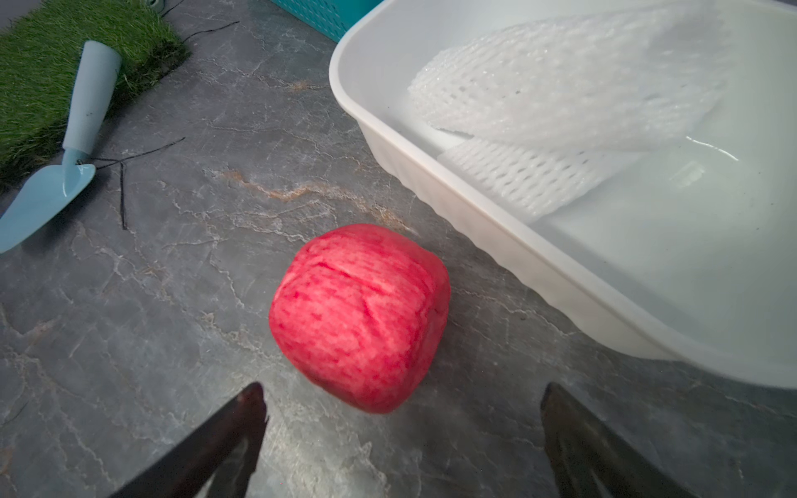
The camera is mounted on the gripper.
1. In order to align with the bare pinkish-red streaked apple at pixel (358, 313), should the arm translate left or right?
Left.
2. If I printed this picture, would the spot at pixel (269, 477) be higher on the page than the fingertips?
No.
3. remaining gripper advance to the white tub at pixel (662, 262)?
6.8 cm.
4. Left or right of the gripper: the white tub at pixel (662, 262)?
Right.
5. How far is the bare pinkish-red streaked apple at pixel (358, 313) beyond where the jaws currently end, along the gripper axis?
1.1 cm.
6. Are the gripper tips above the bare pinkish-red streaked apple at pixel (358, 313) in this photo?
No.
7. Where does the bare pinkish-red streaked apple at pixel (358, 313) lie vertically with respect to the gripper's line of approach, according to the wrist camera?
Up: 2.6 cm.
